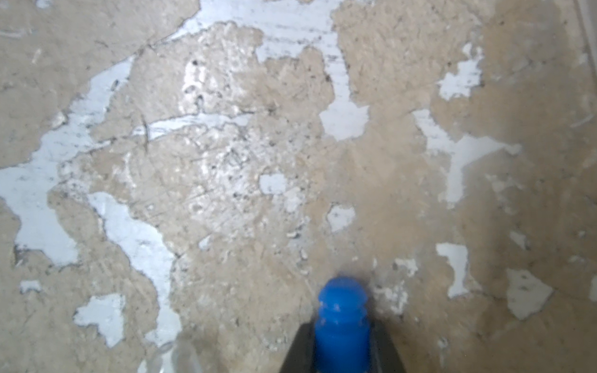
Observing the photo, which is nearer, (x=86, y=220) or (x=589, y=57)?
(x=589, y=57)

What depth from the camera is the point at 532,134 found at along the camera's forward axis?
0.083 m

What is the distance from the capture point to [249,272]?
10.1cm

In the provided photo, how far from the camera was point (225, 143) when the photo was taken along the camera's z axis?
0.313 ft

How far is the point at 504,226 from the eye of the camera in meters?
0.088

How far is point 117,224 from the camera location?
0.341ft

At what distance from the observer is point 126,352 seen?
11.0 cm

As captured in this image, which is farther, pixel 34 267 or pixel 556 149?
pixel 34 267

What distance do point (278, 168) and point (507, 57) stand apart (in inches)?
2.83

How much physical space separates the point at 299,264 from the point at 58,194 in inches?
2.92

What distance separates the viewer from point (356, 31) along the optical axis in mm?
85

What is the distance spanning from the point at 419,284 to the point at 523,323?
0.034m

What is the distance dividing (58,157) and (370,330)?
0.333ft

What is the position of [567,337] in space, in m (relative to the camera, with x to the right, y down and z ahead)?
(0.083, 0.043, 0.091)

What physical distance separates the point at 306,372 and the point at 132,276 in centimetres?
6.1

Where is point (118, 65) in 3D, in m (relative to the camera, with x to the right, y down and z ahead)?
(-0.051, -0.033, 0.096)

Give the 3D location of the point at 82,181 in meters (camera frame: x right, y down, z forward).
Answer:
(-0.063, -0.002, 0.103)

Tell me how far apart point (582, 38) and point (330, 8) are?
2.82 inches

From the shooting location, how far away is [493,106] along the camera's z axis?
83mm

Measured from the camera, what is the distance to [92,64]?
0.318ft
